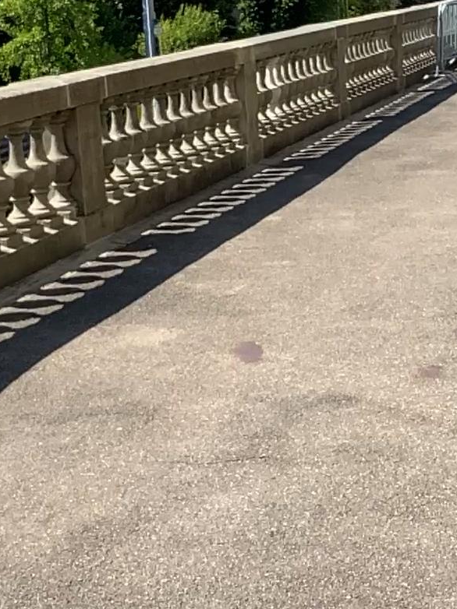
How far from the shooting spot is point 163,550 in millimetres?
3537

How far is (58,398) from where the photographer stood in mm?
5046

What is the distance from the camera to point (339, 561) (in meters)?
3.36

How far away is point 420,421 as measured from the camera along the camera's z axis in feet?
14.0

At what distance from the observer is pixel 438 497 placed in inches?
145

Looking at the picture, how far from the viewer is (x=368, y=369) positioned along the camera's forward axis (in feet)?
16.1

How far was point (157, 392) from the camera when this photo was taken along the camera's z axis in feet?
16.3
